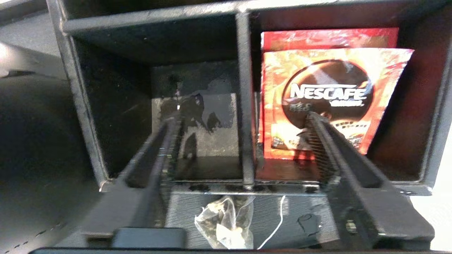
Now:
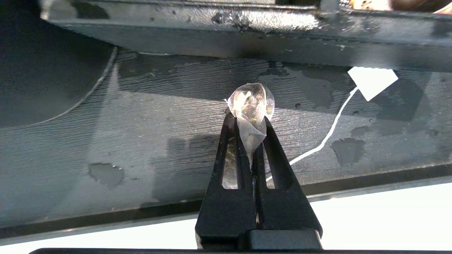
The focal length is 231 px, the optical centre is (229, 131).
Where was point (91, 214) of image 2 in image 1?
out of view
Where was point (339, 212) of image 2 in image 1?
out of view
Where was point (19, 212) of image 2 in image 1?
out of view
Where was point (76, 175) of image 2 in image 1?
out of view
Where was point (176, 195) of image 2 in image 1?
out of view
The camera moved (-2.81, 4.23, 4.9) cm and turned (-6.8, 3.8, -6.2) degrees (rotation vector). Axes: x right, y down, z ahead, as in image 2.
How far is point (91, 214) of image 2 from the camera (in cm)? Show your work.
Match in image 1: out of view, so can't triangulate
Depth ~ 14.0 cm
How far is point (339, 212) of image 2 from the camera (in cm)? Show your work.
Match in image 1: out of view, so can't triangulate
Depth ~ 14.5 cm
